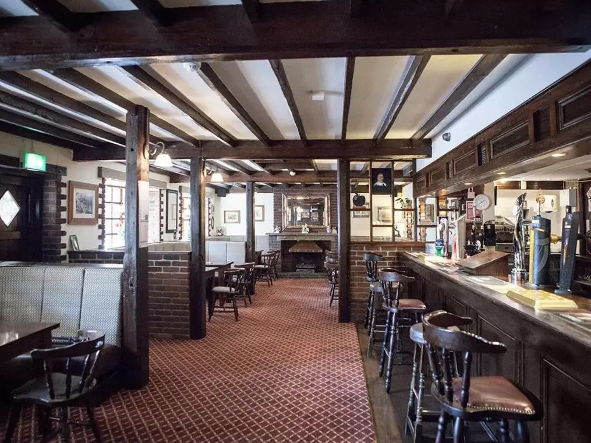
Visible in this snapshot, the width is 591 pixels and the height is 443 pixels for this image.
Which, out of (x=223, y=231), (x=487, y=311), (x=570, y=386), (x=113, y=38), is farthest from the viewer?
(x=223, y=231)

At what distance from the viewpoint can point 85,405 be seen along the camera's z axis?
217 centimetres

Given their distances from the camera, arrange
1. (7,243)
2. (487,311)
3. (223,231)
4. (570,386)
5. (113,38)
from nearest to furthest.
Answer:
(570,386) < (113,38) < (487,311) < (7,243) < (223,231)

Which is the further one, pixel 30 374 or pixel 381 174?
pixel 381 174

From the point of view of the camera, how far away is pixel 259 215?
10.8 metres

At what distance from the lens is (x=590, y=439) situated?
1.49 metres

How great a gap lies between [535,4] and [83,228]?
19.2ft

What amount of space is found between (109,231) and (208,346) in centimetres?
327

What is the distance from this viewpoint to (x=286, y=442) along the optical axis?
2.29m

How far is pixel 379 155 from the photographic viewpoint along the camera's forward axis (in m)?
4.93

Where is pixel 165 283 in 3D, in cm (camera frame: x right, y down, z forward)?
(-167, 80, 451)

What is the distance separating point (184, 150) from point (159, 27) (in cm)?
308

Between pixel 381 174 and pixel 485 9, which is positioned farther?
pixel 381 174

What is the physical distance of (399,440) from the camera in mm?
2292

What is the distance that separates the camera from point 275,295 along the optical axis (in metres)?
7.08

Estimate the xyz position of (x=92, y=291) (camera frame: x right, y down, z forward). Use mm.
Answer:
(-1787, 619, 3102)

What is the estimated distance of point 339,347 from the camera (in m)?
4.05

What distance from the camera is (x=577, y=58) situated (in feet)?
6.58

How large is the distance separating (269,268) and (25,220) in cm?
516

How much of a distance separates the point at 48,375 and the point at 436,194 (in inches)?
195

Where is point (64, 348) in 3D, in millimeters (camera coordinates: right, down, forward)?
(-1199, 663, 1833)

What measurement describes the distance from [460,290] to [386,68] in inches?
70.8
